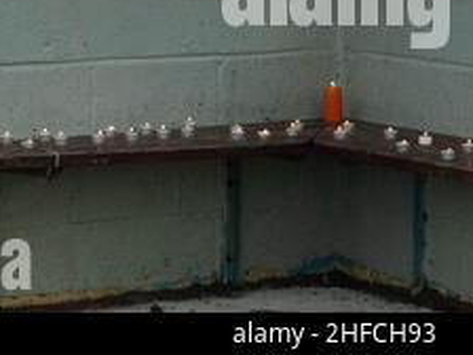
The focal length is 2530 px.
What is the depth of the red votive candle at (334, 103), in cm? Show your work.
Endpoints: (332, 82), (333, 125)
Physical span ≈ 16.7 cm
Span in pixels = √((333 − 332)² + (125 − 82)²) = 43 px
Depth = focal length × physical span / span in pixels = 2530 × 16.7 / 43 = 982.6 cm
